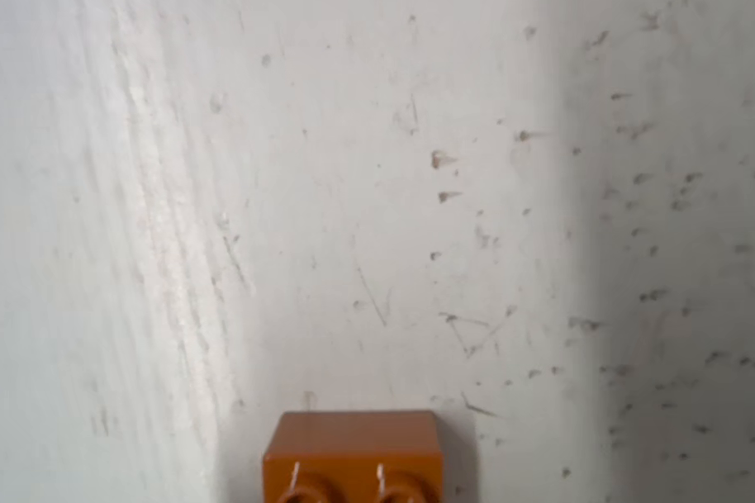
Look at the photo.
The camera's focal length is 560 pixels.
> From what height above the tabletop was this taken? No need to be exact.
111 millimetres
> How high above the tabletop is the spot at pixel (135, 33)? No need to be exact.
0 millimetres
